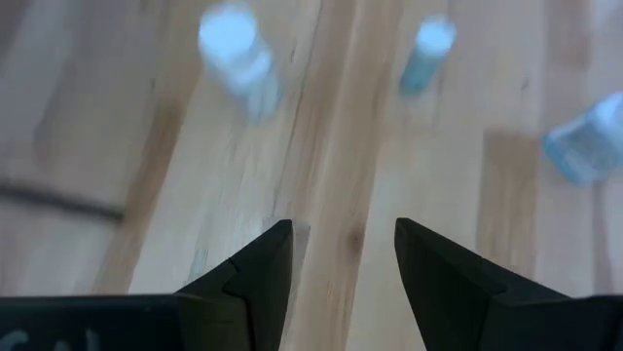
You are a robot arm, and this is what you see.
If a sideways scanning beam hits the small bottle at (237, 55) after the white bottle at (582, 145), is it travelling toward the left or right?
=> left
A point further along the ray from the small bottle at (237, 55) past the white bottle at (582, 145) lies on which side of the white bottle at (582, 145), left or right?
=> right
